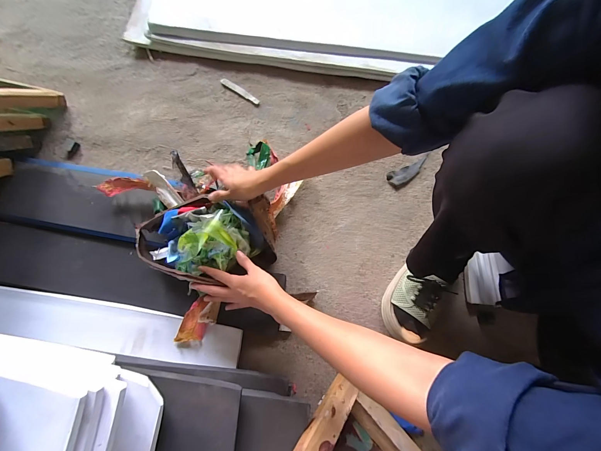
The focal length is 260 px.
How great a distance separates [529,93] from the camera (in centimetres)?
20.4

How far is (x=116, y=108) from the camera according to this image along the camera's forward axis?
2.140 feet

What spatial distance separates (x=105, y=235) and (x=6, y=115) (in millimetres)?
337

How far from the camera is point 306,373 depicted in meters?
0.513

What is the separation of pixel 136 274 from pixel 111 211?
0.484 ft

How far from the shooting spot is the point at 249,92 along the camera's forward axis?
2.150ft

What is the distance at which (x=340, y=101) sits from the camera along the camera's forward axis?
25.55 inches

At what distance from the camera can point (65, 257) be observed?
551mm

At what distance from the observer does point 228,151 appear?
627 millimetres

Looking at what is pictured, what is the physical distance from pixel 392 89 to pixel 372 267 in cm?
36.7

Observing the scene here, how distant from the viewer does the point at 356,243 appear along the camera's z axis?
0.572 meters

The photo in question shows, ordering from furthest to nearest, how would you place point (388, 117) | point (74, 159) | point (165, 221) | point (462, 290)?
point (74, 159), point (462, 290), point (165, 221), point (388, 117)

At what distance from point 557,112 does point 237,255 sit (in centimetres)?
41.5

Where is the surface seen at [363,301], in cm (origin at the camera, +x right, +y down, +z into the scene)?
(13.1, 15.7, 54.1)

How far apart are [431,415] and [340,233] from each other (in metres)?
0.399

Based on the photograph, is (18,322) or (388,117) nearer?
(388,117)

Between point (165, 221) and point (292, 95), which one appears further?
point (292, 95)

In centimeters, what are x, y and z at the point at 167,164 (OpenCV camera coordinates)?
(-31.6, -14.5, 62.1)

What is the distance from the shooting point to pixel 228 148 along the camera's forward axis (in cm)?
62.8

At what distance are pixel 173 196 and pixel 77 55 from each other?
0.540 m

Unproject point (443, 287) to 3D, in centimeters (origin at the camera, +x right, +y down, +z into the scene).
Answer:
(25.3, 10.9, 46.3)

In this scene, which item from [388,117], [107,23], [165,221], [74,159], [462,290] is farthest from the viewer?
[107,23]

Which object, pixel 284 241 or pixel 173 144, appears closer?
pixel 284 241
